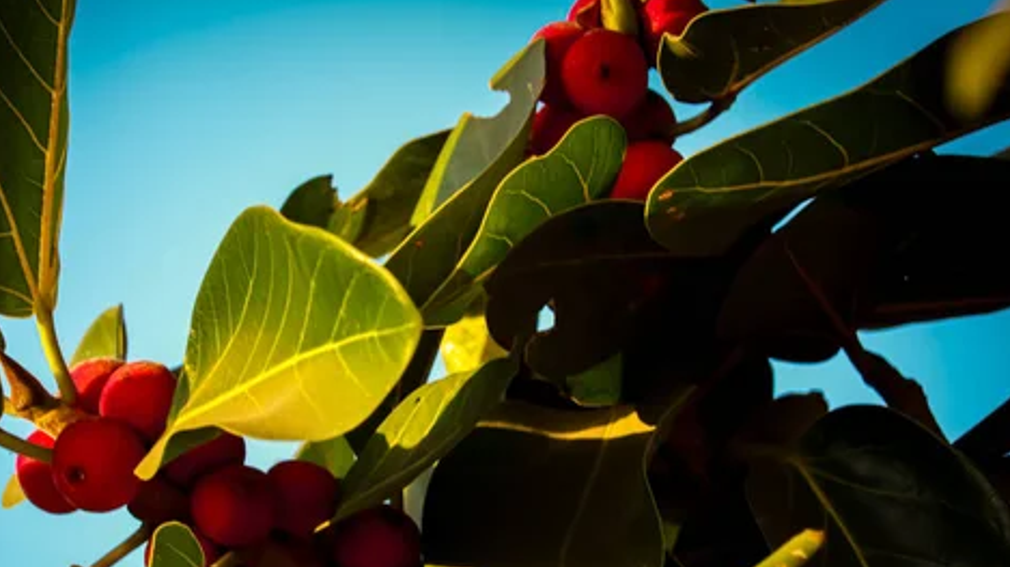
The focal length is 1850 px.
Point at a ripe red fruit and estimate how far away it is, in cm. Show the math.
Position in the image: (97, 464)
Endpoints: (95, 419), (97, 512)
Size in pixels = √((97 − 95)² + (512 − 419)²) = 93 px
True size ≈ 1.7 cm
Depth = focal length × true size ÷ size in pixels = 1850 × 1.7 ÷ 93 = 33.8 cm
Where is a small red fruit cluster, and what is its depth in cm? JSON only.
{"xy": [614, 83], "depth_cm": 37.7}
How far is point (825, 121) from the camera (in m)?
0.322
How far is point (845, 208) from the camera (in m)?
0.369
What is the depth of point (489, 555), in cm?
33.7
